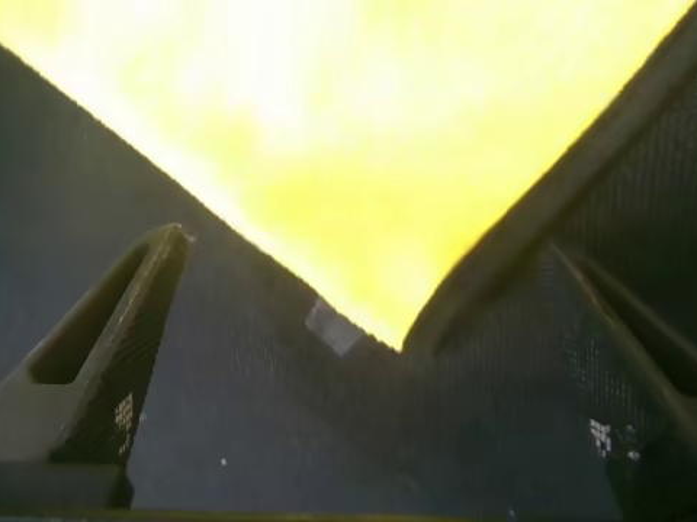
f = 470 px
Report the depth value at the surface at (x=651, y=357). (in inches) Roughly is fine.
4 inches.

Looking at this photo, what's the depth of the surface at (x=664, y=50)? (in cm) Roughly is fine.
11 centimeters.

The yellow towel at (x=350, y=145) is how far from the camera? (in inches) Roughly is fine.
5 inches.

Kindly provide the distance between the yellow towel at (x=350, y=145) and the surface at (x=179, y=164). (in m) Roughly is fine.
0.06 meters.

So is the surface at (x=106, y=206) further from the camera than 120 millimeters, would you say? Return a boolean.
True

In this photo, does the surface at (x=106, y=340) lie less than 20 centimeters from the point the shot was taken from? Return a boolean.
True

